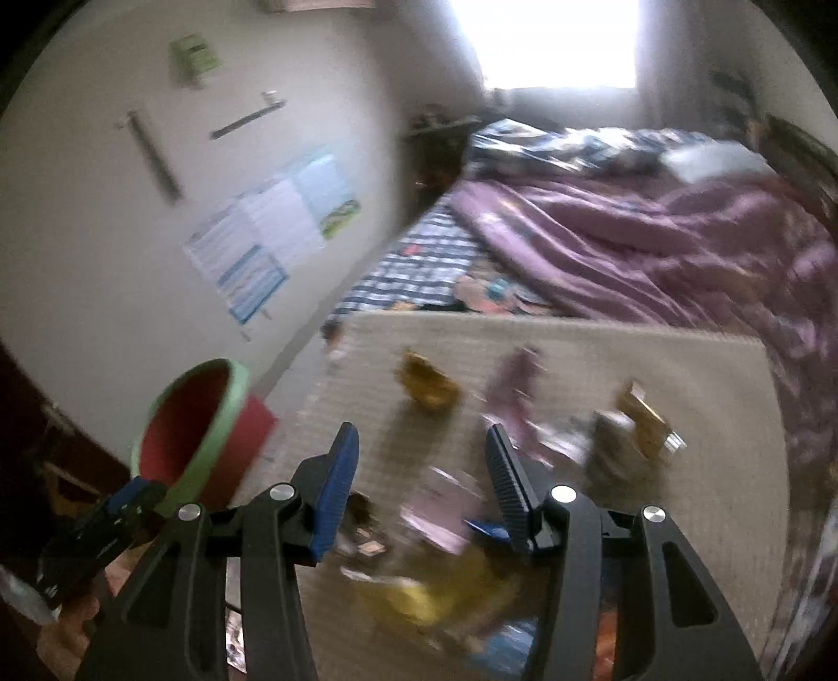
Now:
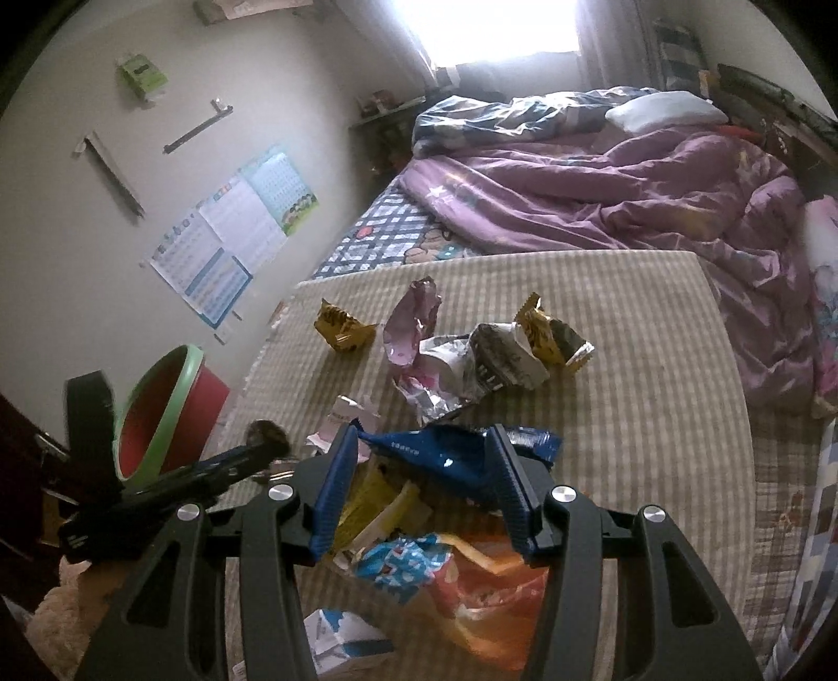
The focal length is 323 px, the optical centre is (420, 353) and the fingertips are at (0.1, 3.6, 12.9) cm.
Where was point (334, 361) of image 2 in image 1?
[412, 414]
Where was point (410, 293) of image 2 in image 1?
[515, 361]
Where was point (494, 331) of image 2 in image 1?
[607, 424]
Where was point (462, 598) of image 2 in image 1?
out of view
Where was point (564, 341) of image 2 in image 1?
[663, 437]
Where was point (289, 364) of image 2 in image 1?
[356, 408]
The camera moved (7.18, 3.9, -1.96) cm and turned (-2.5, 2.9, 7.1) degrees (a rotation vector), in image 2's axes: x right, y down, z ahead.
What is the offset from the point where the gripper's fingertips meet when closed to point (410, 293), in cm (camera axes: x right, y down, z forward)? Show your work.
In image 1: (515, 361)
Lens distortion: small
Corrected for the turn = (515, 361) rotated by (2.5, -2.9, -7.1) degrees = (497, 336)
Shift in x = 497 − 410 = 87 px
Pixels from centre = 497 − 420 = 77 px
Depth = (focal length × move right − pixels from centre × move ahead) / shift = (323 × 7.18 − 77 × (-1.96)) / 87 = (2319.14 − (-150.92)) / 87 = 2470.06 / 87 = 28.4 cm
Right of the camera = (x − centre x) × depth / focal length = (410 − 420) × 28.4 / 323 = -0.9 cm
Down from the camera = (y − centre y) × depth / focal length = (293 − 353) × 28.4 / 323 = -5.3 cm
Offset = (right, down, depth) − fingertips = (-0.9, -5.3, 28.4) − (0.1, 3.6, 12.9) = (-1.0, -8.9, 15.5) cm
Would the fingertips close on that exact spot? no
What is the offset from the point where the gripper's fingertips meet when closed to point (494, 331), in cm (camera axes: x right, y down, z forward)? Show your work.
In image 1: (607, 424)
Lens distortion: too large to triangulate
Depth ≈ 21.4 cm
Right of the camera = (x − centre x) × depth / focal length = (494 − 420) × 21.4 / 323 = 4.9 cm
Down from the camera = (y − centre y) × depth / focal length = (331 − 353) × 21.4 / 323 = -1.5 cm
Offset = (right, down, depth) − fingertips = (4.9, -1.5, 21.4) − (0.1, 3.6, 12.9) = (4.8, -5.1, 8.5) cm
Would the fingertips close on that exact spot? no
